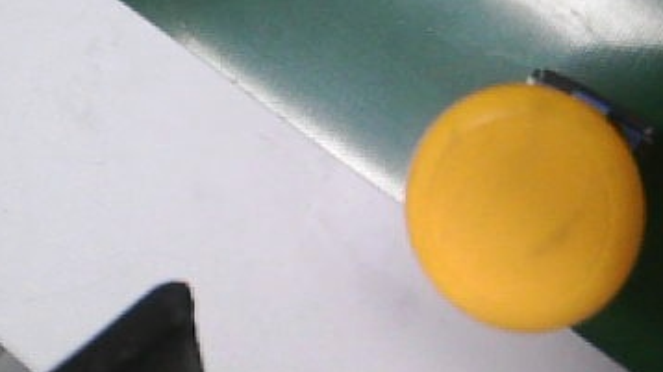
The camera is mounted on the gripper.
What's the forward offset of the yellow button seen at (526, 189) from the fingertips along the tool axis (m)? Digits only.

0.021

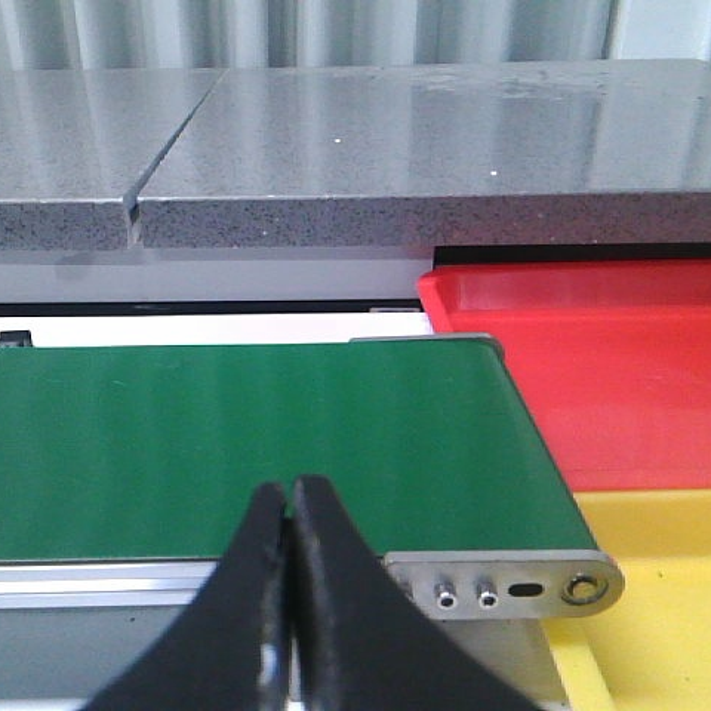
What's the forward offset of the red tray seen at (636, 356) from the fingertips along the tool axis (m)? Digits only.

0.365

